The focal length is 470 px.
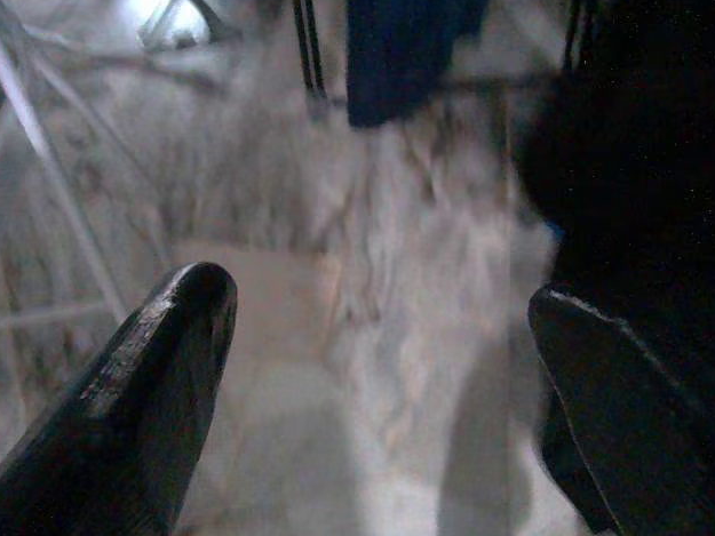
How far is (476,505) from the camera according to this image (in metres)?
0.655

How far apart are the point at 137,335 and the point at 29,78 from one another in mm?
628

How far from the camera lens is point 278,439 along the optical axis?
706 mm

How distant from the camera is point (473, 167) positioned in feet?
3.112

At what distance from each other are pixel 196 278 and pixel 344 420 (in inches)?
26.49

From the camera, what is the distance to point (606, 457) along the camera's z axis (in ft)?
0.249

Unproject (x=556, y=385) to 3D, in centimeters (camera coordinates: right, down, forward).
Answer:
(4.0, 2.4, 9.2)

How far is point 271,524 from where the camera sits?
2.132 feet

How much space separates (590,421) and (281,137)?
990 millimetres

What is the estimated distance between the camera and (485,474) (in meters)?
0.675

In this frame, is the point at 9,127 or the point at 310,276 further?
the point at 310,276

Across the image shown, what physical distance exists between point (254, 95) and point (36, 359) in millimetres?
694

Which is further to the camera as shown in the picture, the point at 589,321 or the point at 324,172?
the point at 324,172

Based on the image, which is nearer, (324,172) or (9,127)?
(9,127)

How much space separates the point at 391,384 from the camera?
2.432 feet

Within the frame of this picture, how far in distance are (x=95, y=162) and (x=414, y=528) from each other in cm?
92.3

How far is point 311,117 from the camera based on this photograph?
102.7 cm

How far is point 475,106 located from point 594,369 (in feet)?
3.449

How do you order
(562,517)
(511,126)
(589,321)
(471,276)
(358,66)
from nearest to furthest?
(589,321)
(358,66)
(562,517)
(471,276)
(511,126)

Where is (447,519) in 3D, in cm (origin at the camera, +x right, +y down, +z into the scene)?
(12.7, 35.5, 64.8)

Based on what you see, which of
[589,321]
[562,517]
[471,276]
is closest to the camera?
[589,321]

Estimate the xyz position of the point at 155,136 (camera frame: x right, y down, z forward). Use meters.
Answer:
(-0.441, -0.287, 1.007)

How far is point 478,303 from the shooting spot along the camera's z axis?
80.4 centimetres
